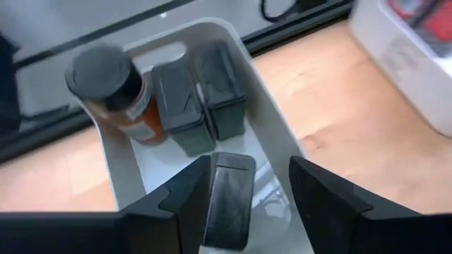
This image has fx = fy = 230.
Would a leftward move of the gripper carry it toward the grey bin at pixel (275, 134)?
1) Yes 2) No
2) No
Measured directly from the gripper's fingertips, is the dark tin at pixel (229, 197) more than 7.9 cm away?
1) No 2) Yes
1) No
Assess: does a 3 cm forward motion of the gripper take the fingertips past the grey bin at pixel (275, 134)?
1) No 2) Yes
1) No
